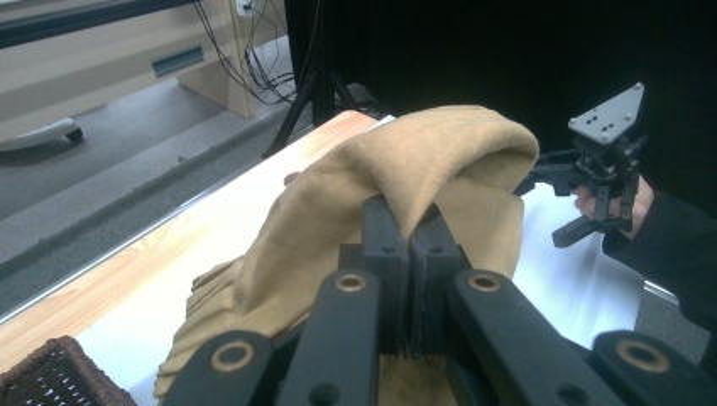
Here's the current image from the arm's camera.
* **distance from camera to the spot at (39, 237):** 1.281 m.
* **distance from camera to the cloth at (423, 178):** 0.097 m.
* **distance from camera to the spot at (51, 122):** 1.219 m.
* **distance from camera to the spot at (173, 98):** 1.997 m.
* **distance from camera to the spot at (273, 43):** 1.801 m.
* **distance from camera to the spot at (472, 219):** 0.134 m.
